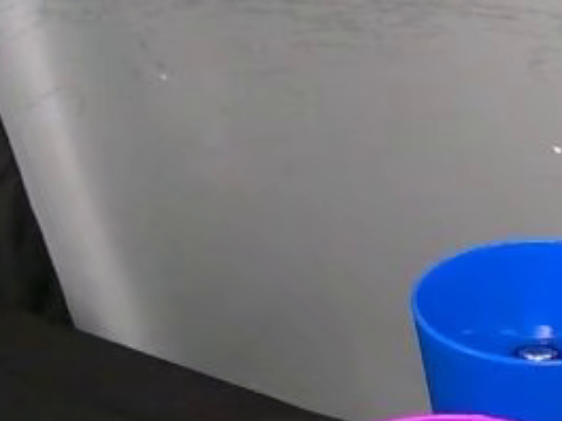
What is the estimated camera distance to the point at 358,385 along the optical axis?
0.86 meters

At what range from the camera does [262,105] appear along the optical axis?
76.8 cm

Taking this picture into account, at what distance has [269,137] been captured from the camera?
2.556 feet

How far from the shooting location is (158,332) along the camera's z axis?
104.0cm

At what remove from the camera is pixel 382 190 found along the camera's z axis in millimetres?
726

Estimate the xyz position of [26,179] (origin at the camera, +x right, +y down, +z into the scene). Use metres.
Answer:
(-0.276, -0.033, 0.962)

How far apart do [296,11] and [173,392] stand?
13.94 inches

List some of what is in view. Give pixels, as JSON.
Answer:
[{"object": "blue cup", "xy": [548, 358]}]

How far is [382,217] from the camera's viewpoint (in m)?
0.74

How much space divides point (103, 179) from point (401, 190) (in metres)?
0.39

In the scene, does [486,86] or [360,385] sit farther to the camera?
[360,385]

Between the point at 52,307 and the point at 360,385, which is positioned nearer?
the point at 360,385

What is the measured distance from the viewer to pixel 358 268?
2.570ft

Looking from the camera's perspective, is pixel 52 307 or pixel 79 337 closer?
pixel 79 337

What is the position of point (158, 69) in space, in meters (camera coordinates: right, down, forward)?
(-0.115, -0.136, 0.829)

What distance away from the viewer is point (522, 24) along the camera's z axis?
58.2 centimetres

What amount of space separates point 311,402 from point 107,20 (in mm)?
452

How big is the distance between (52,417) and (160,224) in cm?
46.8
